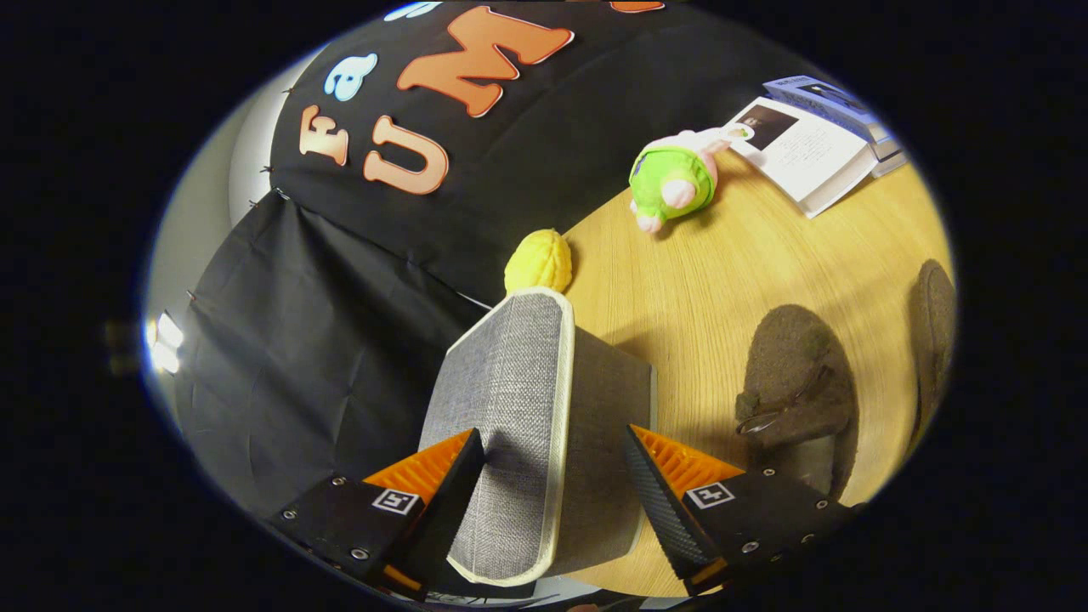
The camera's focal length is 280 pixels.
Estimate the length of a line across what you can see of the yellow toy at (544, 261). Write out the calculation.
Actual size ≈ 12.7 cm
Edge pixels: (507, 263), (572, 260)
Size in pixels = √((572 - 507)² + (263 - 260)²) = 65 px
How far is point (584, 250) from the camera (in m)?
0.571
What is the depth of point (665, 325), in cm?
30.9
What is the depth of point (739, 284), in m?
0.248
